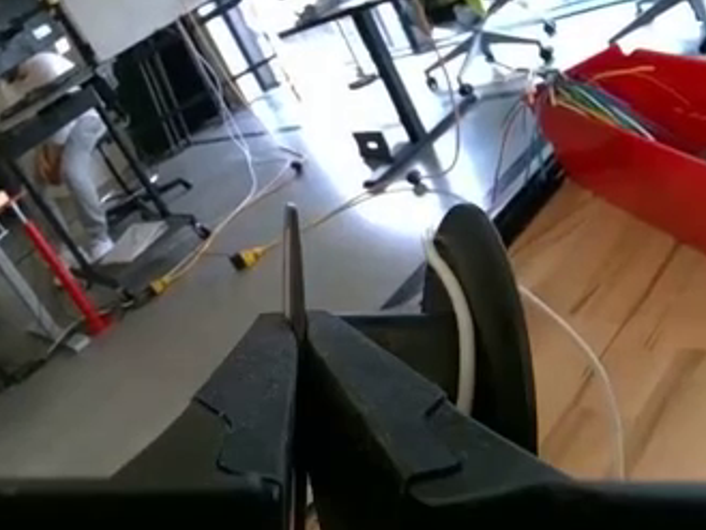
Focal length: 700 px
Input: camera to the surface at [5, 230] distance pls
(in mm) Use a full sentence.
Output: The surface at [5, 230] sits 2964 mm from the camera.
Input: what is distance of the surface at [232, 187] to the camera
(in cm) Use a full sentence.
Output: Measured from the camera, the surface at [232, 187] is 425 cm away.
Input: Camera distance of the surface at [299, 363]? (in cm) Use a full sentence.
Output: In camera coordinates, the surface at [299, 363] has a depth of 9 cm.
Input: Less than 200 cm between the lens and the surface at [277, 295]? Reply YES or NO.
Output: NO
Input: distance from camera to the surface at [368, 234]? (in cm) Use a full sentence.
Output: The z-distance from the camera to the surface at [368, 234] is 305 cm.
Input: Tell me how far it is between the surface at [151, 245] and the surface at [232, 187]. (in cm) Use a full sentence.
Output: distance from the surface at [151, 245] to the surface at [232, 187] is roughly 69 cm
